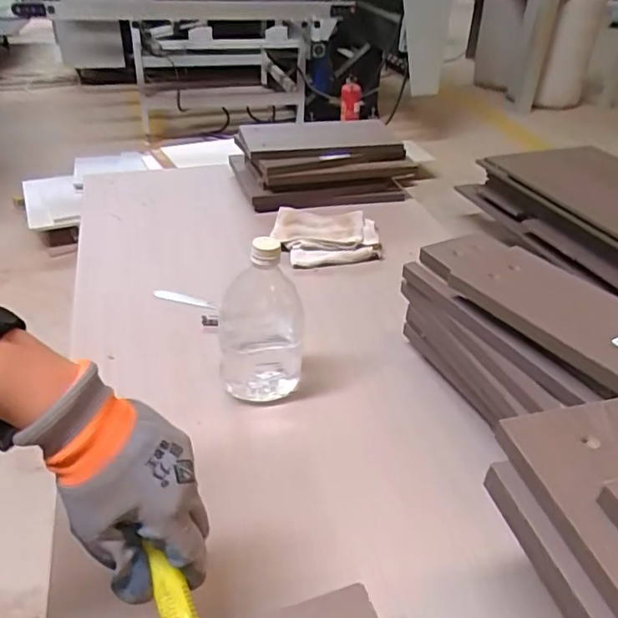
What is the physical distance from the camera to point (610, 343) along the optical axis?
0.525 meters

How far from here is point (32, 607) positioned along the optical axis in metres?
1.370

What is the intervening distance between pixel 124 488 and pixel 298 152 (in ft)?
2.845

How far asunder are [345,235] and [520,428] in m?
0.642

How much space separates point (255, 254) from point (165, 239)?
24.31 inches

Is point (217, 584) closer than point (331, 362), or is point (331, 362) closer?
point (217, 584)

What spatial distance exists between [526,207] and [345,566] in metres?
2.402

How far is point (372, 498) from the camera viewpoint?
570 mm

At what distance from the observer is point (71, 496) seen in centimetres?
34.8

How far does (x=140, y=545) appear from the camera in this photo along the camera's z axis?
1.192 feet

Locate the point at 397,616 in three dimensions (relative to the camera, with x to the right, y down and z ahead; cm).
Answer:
(7.4, 25.5, 47.1)

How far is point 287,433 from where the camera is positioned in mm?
642

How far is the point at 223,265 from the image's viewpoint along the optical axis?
3.811ft

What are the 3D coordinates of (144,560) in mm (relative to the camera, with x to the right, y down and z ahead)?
(-106, 162, 366)

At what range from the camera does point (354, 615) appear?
400 mm

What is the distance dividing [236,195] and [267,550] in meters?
0.794

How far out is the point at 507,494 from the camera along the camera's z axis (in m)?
0.392

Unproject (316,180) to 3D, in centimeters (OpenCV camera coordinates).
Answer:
(1.4, -25.1, 111.2)

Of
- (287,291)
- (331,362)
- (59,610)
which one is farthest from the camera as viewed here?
(331,362)

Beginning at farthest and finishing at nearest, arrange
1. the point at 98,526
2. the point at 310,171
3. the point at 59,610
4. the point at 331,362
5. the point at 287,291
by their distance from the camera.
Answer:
the point at 310,171, the point at 331,362, the point at 287,291, the point at 59,610, the point at 98,526

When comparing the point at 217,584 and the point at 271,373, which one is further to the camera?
the point at 271,373

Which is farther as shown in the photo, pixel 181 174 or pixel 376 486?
pixel 181 174

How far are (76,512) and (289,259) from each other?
0.641 m
